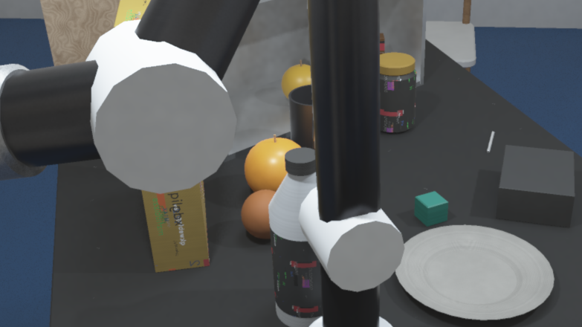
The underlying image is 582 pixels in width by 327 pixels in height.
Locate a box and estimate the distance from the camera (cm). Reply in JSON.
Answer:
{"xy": [537, 186], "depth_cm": 83.6}

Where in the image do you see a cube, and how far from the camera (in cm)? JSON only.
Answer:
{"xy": [431, 209], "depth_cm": 84.0}

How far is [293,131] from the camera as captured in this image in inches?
38.41

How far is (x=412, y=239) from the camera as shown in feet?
2.643

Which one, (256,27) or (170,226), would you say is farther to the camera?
(256,27)

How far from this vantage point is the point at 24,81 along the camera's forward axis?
355 mm

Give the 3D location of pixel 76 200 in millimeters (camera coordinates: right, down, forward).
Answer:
(-277, 48, 944)

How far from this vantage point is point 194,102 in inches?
12.91

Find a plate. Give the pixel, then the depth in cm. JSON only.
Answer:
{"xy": [475, 272], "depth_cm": 76.5}

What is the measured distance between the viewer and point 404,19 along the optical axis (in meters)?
1.196

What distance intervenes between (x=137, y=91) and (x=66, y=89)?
48 mm

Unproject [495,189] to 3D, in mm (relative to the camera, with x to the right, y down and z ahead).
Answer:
(259, 32, 918)

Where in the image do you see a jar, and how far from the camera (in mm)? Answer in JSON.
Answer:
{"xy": [397, 93], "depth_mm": 1028}

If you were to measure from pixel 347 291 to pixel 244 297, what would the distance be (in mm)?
194

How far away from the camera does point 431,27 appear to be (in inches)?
107.24

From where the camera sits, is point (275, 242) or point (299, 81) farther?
point (299, 81)

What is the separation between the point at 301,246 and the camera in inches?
25.94

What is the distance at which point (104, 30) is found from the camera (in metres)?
1.315

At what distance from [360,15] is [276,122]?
0.626m

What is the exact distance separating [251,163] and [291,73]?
281 mm
